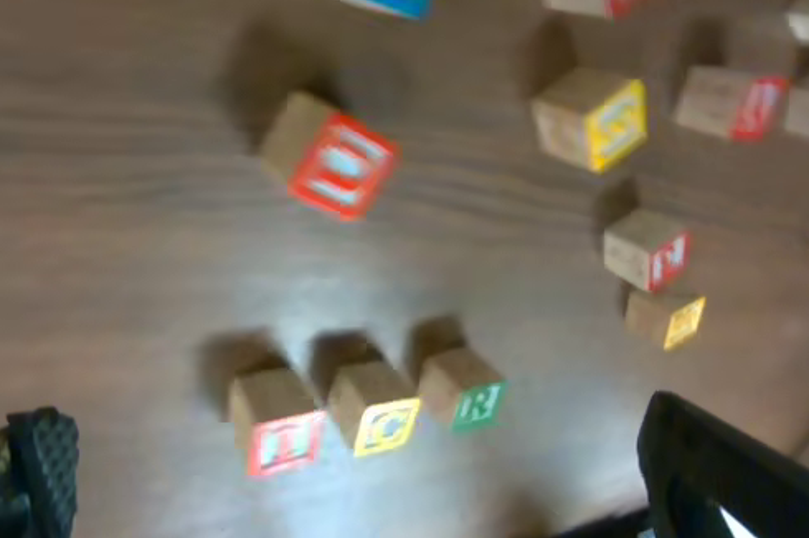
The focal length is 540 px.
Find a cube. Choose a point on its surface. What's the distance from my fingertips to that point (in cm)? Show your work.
Where the fingertips would meet: pixel (335, 435), depth ≈ 9.5 cm
Cube: pixel (331, 160), depth ≈ 17.1 cm
Ahead = object depth − fingertip depth = 17.1 − 9.5 = 7.6 cm
Right of the fingertips ≈ -0.2 cm
Down from the fingertips ≈ -6.1 cm
Total distance = √(ahead² + right² + down²) = √(7.6² + (-0.2)² + (-6.1)²) = 9.7 cm
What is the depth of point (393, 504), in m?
0.341
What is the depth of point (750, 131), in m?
0.273
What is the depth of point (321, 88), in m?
0.191
